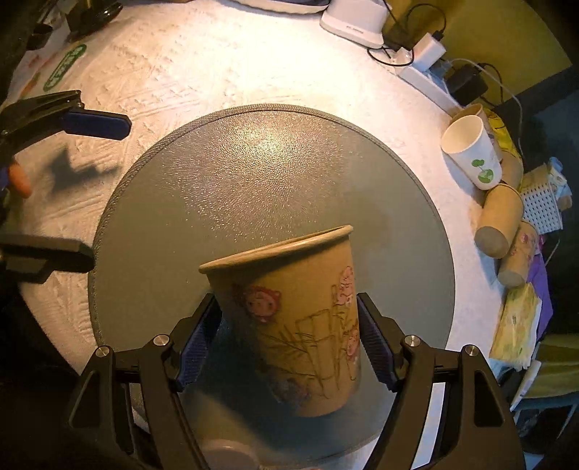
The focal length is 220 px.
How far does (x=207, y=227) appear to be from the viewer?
5.18 inches

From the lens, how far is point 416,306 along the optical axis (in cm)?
15.9

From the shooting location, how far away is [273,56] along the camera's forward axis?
0.573ft

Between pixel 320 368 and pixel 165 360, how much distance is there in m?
0.061

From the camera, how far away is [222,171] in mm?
140

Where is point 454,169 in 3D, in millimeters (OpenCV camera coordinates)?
(213, -85, 215)

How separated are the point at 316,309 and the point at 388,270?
4.16 inches

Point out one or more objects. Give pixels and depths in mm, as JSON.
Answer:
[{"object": "round grey mat", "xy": [253, 174], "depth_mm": 145}, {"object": "brown paper cup", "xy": [290, 318], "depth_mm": 74}]

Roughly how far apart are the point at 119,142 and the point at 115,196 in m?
0.048

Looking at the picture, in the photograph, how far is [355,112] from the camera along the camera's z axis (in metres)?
0.185

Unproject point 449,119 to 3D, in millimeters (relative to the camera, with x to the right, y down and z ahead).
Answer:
(257, -186, 244)

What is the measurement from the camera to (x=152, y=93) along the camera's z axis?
0.136 m

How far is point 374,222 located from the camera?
0.161m

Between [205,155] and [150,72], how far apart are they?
0.124 m

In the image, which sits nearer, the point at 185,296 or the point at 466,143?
the point at 185,296

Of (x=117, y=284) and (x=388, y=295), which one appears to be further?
(x=388, y=295)

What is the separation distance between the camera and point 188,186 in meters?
0.132
